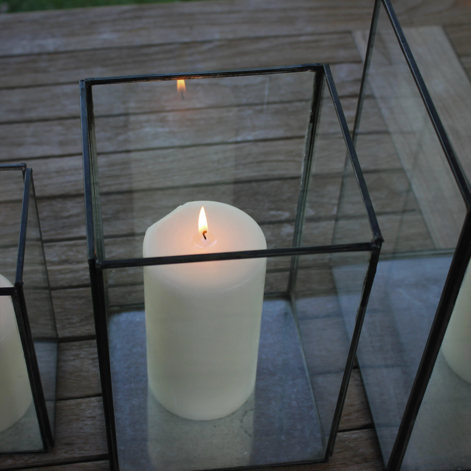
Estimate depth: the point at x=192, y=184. 68.0cm
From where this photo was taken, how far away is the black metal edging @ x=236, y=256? 55.2cm
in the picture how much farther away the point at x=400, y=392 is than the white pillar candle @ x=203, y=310 9.7cm
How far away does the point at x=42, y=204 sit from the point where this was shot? 88.3cm
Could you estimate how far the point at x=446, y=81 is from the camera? 74.0cm
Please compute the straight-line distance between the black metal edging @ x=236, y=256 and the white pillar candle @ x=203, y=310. 5.6cm
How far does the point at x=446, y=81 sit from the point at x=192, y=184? 20.7cm
